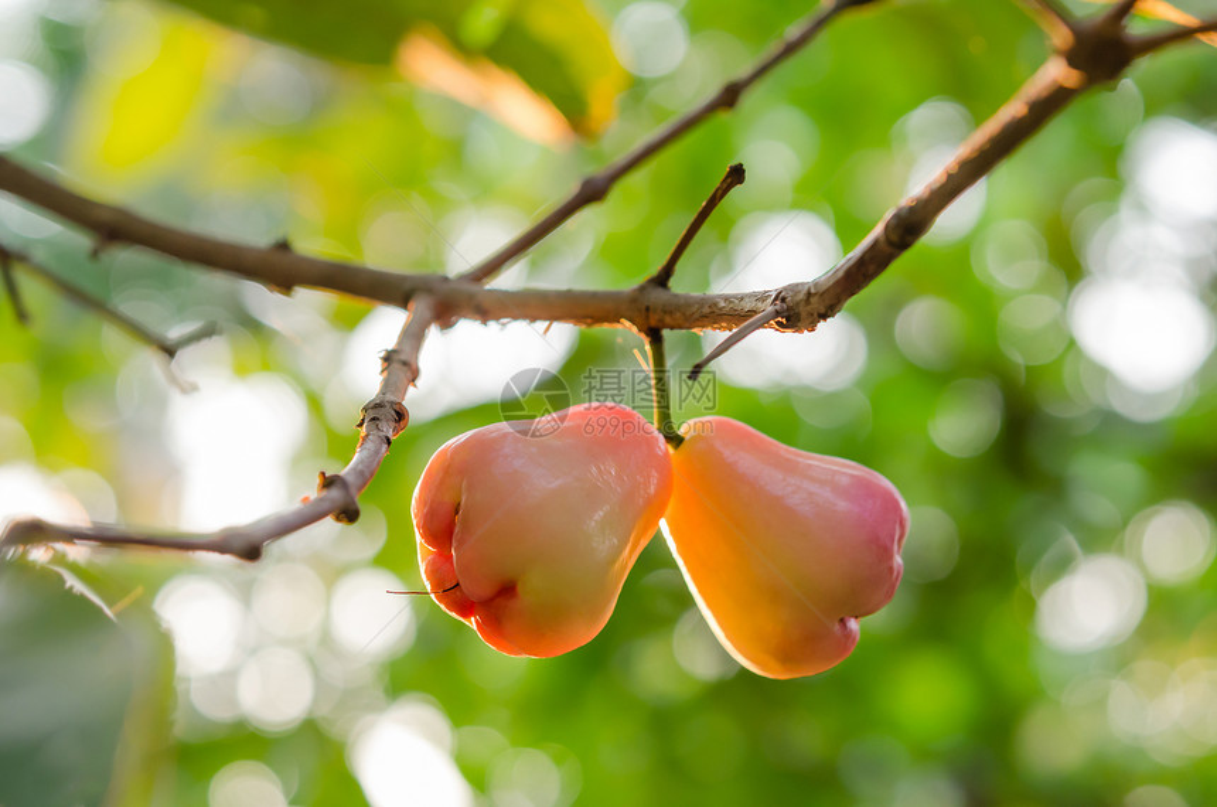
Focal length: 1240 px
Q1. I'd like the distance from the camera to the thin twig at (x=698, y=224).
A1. 0.237 metres.

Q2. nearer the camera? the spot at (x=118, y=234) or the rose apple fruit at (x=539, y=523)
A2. The rose apple fruit at (x=539, y=523).

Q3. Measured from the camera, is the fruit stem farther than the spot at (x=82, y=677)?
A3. Yep.

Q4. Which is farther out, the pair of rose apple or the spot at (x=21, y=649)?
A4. The pair of rose apple.

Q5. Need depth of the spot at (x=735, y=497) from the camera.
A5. 0.261 metres.

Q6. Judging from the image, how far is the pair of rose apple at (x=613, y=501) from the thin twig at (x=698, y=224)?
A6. 0.056 metres.

